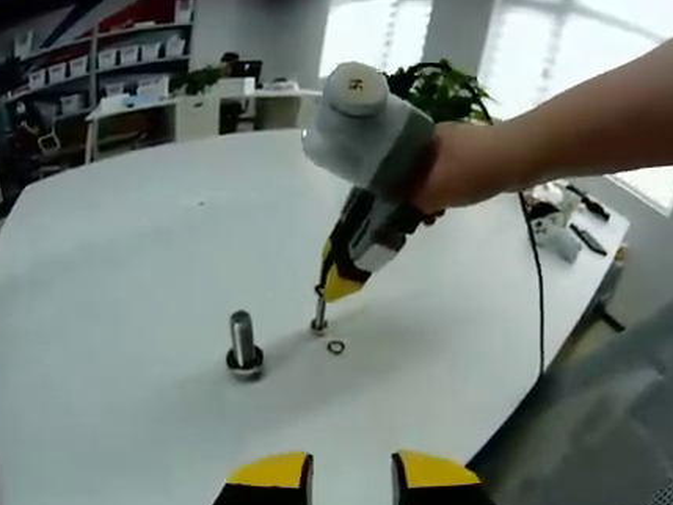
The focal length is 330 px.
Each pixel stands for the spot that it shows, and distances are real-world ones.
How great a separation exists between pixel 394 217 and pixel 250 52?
217.54 inches

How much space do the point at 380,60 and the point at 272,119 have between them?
1.360 m

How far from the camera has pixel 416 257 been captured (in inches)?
20.26

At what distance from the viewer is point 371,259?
0.256 meters

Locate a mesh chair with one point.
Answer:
[654, 443]

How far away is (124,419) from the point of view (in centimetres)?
22.4

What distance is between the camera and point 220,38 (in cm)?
417.4

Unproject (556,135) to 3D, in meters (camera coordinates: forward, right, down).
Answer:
(0.174, 0.140, -0.083)

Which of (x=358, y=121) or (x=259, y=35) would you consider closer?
(x=358, y=121)

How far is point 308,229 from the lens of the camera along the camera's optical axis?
0.546m

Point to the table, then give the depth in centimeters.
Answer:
[109,239], 47.0 centimeters

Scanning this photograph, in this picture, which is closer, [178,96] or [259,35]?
[178,96]

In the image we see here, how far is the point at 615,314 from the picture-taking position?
1761mm

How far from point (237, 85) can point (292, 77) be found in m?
1.940

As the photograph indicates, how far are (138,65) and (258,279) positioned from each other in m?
5.261

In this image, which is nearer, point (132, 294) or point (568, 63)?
point (132, 294)

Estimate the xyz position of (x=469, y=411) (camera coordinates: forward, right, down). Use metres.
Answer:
(0.277, 0.131, 0.151)

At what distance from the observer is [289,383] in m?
0.288

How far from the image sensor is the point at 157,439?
0.707ft

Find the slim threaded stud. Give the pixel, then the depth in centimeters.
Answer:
(319, 319), 34.1 centimeters
